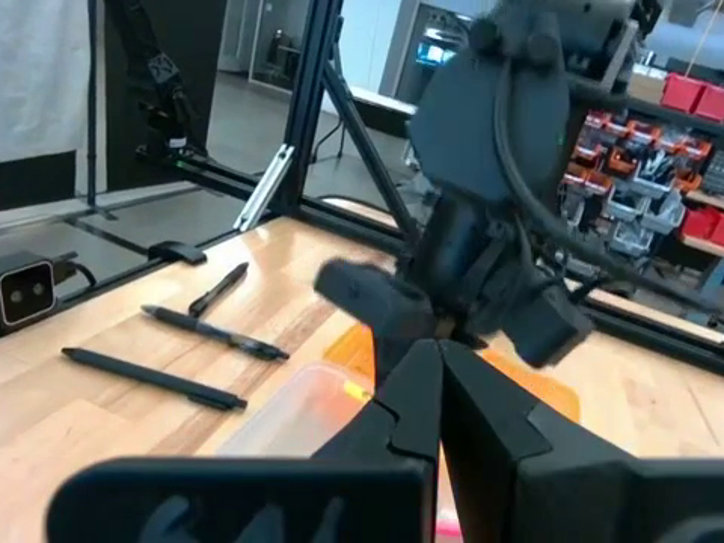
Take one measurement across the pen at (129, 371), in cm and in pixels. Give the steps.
Real span ≈ 14.3 cm
Edge pixels: (62, 350), (243, 407)
Span in pixels = √((243 - 62)² + (407 - 350)²) = 190 px
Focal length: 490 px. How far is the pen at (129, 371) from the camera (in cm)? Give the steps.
Distance from the camera = focal length × real span / span in pixels = 490 × 14.3 / 190 = 36.9 cm
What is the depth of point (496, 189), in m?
0.197
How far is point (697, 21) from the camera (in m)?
3.753
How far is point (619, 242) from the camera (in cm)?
210.4
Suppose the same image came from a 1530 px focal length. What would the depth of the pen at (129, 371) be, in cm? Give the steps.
Distance from the camera = focal length × real span / span in pixels = 1530 × 14.3 / 190 = 115.2 cm
